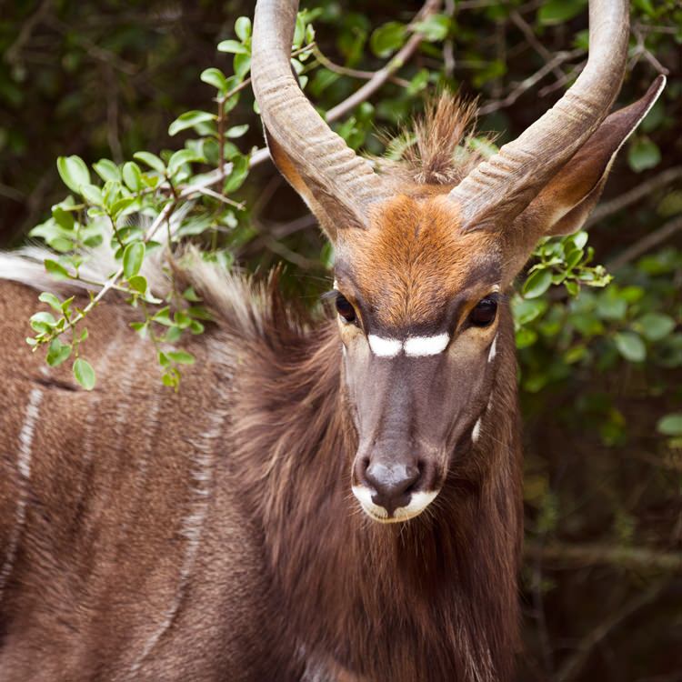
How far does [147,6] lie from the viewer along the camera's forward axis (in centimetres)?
1342

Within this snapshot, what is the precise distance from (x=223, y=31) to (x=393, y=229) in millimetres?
6301

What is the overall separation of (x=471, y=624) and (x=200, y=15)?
6221 millimetres

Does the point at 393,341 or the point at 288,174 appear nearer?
the point at 393,341

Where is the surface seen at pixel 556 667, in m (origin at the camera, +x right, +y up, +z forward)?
(1.35, -2.04, 14.62)

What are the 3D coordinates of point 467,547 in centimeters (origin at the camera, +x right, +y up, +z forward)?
(42, -68, 772)

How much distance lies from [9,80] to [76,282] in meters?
3.95

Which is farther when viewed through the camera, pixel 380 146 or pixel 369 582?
pixel 380 146

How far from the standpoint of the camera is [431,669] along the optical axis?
25.5 ft

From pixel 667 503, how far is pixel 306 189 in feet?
19.7

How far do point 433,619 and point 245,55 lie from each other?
2.13m

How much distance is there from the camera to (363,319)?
689 cm

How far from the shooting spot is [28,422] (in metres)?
8.71

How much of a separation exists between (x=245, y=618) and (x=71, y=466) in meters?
1.00

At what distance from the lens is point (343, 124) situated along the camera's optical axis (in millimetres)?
9695

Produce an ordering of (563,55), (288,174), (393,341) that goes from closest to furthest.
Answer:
(393,341), (288,174), (563,55)

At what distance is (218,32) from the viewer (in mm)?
13312

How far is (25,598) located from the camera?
856cm

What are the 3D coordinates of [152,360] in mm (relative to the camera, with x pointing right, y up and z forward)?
(-721, -75, 8930)

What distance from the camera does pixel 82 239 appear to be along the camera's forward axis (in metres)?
8.30

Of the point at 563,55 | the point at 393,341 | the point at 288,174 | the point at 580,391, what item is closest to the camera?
the point at 393,341

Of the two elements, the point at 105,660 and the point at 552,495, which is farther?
the point at 552,495

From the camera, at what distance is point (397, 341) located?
6.68 m
